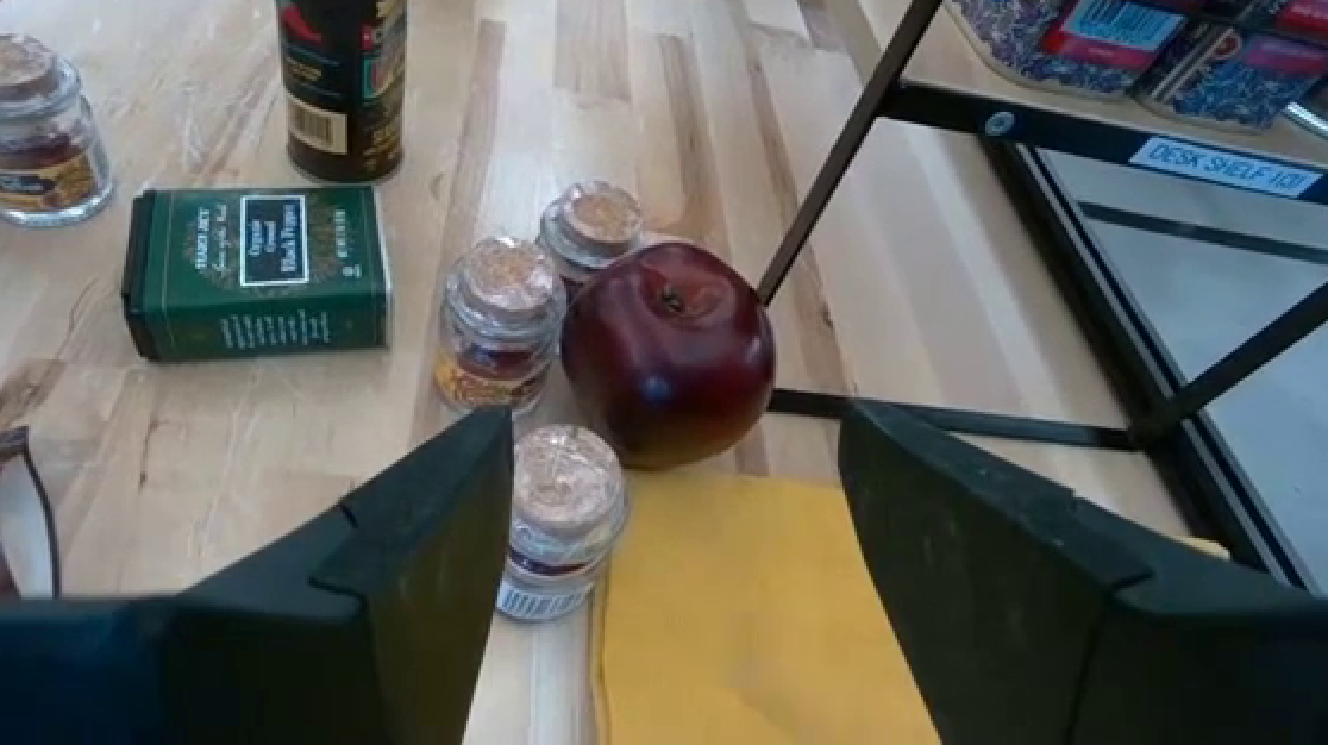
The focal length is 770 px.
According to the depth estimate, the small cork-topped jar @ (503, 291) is 23.8 centimeters from the camera.
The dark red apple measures 6.4 centimeters across.
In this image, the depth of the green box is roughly 25.1 centimeters.
